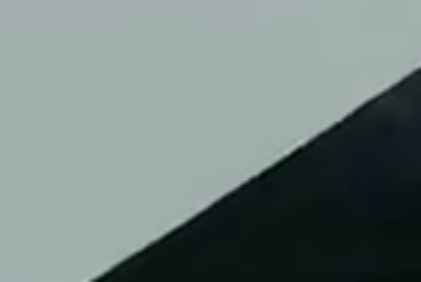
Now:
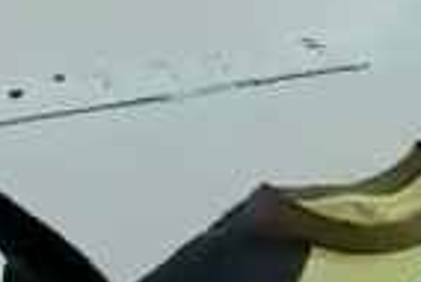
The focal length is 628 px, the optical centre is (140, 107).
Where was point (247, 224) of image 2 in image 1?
out of view
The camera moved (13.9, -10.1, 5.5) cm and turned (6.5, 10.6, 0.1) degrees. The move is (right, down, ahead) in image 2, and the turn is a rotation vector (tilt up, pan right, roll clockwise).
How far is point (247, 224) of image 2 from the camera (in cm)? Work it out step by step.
Match in image 1: out of view, so can't triangulate
Depth by eye ~ 31.1 cm
